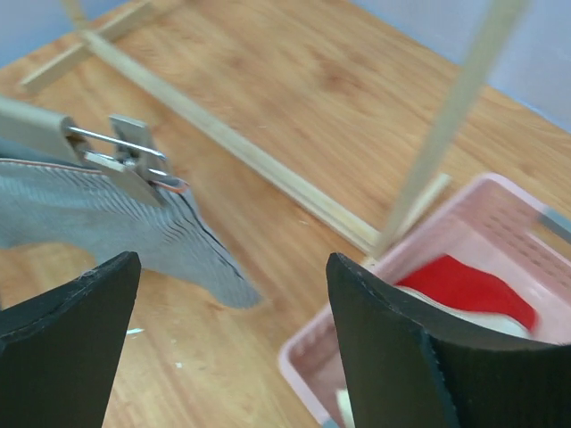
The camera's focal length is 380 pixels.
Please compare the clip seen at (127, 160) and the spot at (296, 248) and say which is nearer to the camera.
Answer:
The clip seen at (127, 160)
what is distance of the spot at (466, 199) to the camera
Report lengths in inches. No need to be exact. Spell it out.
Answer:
Sixteen inches
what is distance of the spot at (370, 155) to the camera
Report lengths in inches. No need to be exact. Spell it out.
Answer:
Twenty-one inches
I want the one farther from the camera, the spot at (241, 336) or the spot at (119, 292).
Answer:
The spot at (241, 336)
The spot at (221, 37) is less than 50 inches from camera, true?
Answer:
Yes
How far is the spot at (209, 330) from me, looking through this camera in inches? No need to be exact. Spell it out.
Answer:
Sixteen inches
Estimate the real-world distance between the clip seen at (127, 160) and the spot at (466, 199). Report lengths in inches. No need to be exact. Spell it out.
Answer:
Fourteen inches
